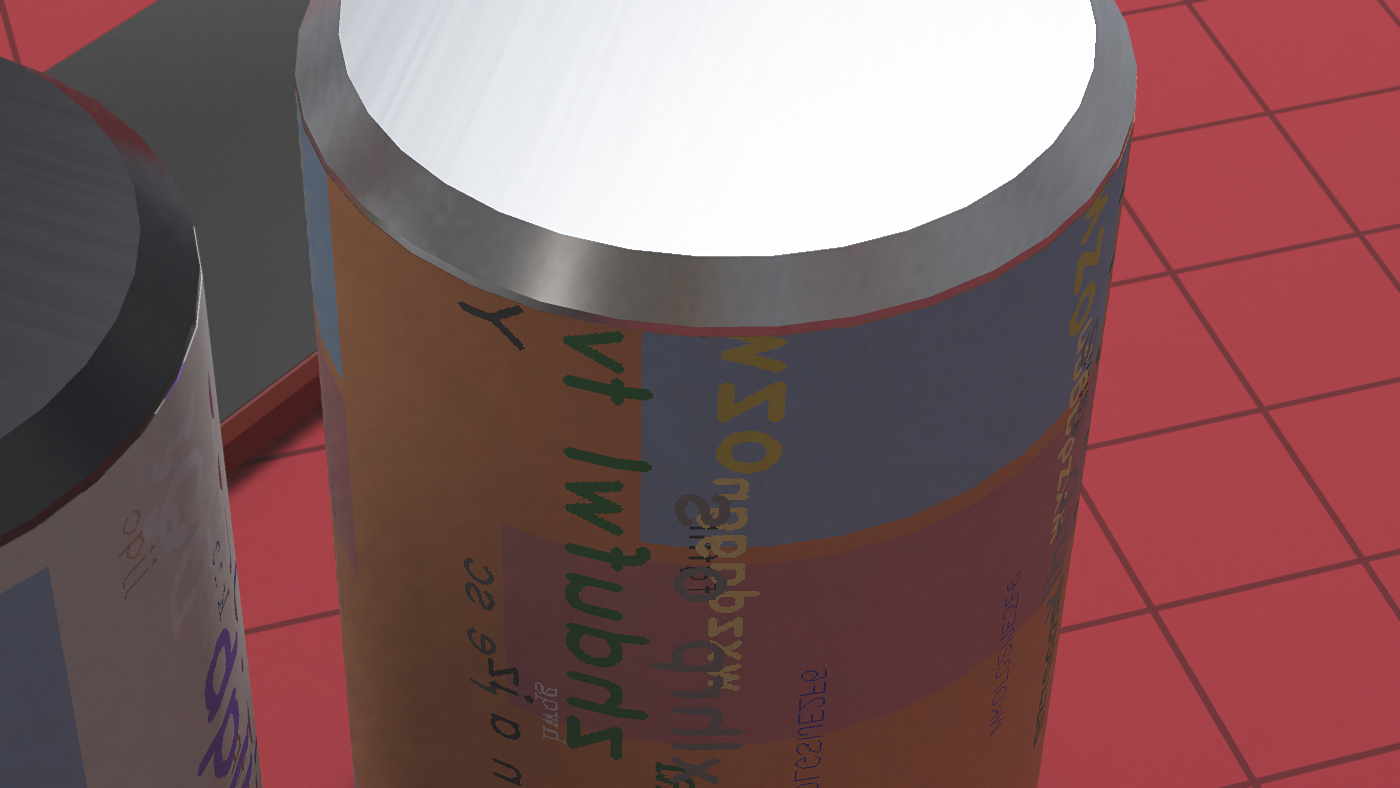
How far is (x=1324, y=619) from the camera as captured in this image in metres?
0.37

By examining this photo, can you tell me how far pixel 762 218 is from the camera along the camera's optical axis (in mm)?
250

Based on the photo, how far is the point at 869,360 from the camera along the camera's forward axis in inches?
9.92

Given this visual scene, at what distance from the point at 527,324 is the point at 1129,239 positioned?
0.19 m

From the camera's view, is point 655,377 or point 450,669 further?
point 450,669

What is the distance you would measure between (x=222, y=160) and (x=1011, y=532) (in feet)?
0.56

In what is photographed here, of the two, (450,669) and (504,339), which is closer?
(504,339)

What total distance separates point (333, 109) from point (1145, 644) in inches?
5.65

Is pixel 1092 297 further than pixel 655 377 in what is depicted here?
Yes

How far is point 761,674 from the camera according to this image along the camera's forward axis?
27.5 cm

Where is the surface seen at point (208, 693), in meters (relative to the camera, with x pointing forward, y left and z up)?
(0.246, 0.039, -0.024)

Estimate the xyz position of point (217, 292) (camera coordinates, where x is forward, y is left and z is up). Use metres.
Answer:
(0.397, 0.062, 0.013)

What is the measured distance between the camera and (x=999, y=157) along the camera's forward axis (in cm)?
25.7

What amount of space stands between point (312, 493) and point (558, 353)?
13.6cm

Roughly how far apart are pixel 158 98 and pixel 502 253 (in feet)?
0.62

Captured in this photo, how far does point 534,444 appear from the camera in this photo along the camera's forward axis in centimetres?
26.0

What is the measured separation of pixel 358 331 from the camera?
0.27 metres

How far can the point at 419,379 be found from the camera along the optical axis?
0.26m

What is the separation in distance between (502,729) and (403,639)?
1.3cm

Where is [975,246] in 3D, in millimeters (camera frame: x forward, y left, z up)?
(252, -22, 12)

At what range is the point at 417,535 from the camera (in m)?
0.28
